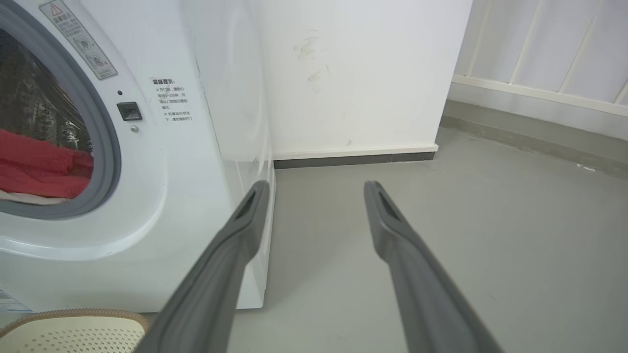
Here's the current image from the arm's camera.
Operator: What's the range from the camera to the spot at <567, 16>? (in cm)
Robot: 100.0 cm, roughly.
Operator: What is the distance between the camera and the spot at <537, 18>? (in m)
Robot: 1.055 m.
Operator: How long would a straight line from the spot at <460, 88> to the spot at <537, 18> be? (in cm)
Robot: They're about 44.0 cm apart.
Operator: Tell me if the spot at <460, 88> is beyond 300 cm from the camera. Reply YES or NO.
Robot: NO
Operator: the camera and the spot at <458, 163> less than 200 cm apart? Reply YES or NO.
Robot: YES
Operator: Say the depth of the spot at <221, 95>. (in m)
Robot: I'd say 0.327 m.
